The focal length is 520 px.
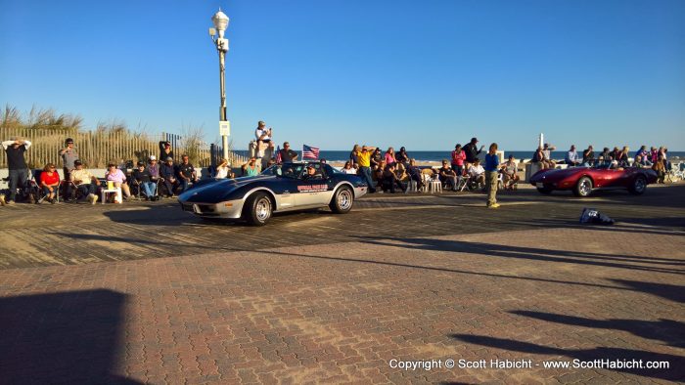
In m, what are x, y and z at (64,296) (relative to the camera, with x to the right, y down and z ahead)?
(-3.05, 1.14, 5.71)

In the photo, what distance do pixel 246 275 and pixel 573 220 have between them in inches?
326

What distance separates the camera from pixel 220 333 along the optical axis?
15.1ft

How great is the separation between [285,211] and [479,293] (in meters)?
6.40

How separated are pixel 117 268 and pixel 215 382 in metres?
4.07

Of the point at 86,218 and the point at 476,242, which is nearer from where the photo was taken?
the point at 476,242

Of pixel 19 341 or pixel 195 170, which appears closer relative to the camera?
pixel 19 341

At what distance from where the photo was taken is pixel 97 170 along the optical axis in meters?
18.0

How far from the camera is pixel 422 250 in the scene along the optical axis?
825 centimetres

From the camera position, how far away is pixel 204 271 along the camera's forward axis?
22.6 ft

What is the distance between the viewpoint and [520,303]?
549cm

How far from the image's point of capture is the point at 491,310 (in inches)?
207

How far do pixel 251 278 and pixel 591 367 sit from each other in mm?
3978

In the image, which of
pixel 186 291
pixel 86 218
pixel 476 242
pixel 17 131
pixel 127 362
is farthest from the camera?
pixel 17 131

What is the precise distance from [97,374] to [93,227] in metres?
7.70

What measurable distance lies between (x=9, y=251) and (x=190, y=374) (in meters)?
6.04

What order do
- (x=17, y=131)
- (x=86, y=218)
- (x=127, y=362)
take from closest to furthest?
(x=127, y=362), (x=86, y=218), (x=17, y=131)

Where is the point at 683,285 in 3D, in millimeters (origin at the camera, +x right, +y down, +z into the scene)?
(4141, 1135, 6324)

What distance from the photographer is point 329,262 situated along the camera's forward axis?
7.39m

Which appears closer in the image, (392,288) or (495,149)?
(392,288)

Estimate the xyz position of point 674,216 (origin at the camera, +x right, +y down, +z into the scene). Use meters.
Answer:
(8.13, 0.59, 12.75)

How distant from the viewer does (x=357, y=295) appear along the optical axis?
5.76m

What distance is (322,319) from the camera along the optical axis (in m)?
4.97
